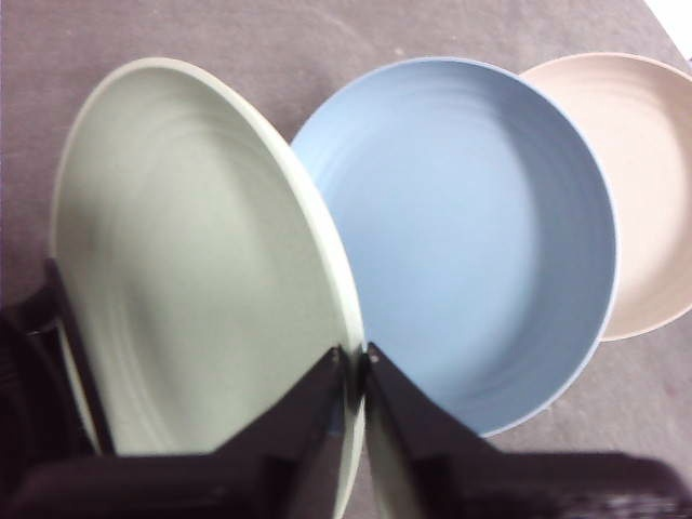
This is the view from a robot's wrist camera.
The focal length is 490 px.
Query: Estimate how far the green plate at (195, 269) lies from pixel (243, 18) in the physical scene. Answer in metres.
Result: roughly 0.334 m
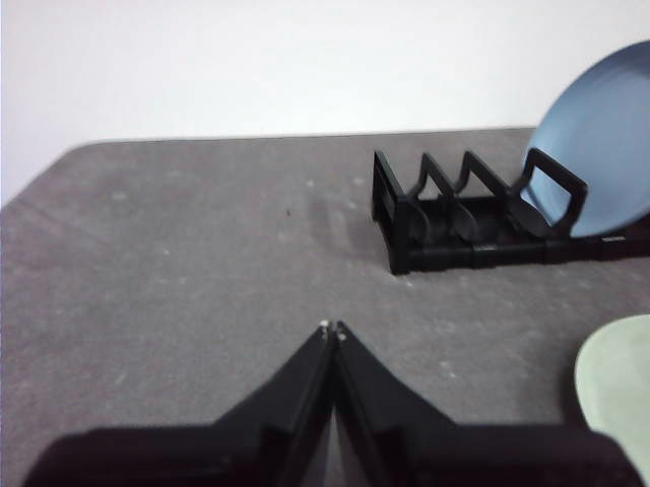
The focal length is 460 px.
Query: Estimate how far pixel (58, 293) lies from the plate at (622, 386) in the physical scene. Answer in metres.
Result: roughly 0.446 m
